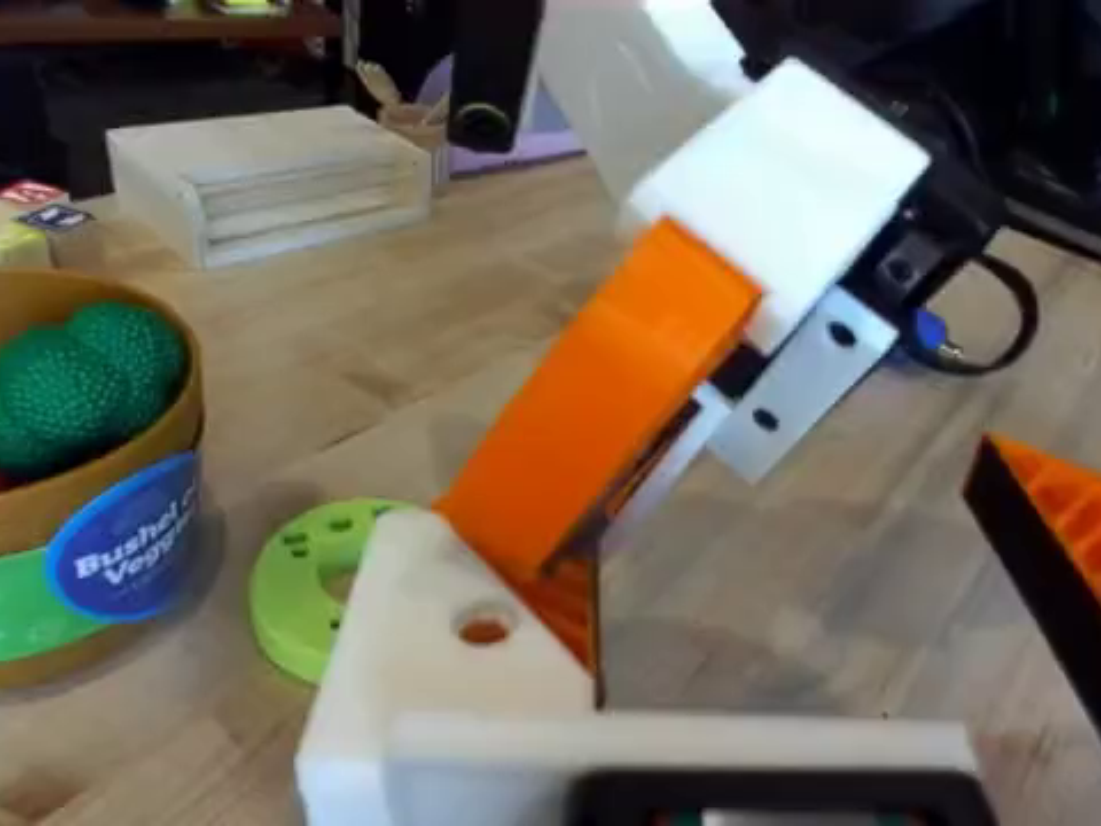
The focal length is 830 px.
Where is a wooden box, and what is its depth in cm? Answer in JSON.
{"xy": [253, 186], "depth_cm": 55.1}
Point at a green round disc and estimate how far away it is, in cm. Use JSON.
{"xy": [308, 560], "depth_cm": 33.5}
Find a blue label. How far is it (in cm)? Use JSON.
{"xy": [120, 547], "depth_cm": 27.0}
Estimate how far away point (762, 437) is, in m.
0.22
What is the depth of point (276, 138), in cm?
59.3
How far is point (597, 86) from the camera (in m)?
0.25
